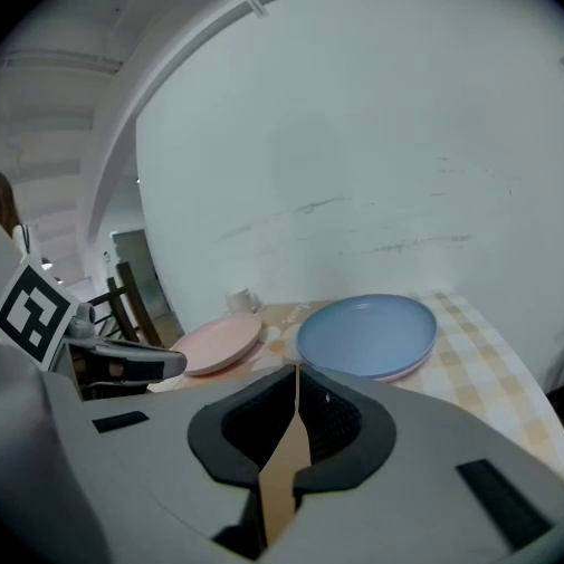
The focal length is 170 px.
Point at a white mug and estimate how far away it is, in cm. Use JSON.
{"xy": [240, 303], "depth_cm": 52.3}
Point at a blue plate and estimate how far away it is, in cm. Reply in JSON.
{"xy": [374, 336], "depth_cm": 29.8}
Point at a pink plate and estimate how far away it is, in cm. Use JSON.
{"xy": [223, 340], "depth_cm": 43.1}
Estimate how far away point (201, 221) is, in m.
0.618
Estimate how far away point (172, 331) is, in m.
2.824
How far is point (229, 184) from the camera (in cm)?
51.7
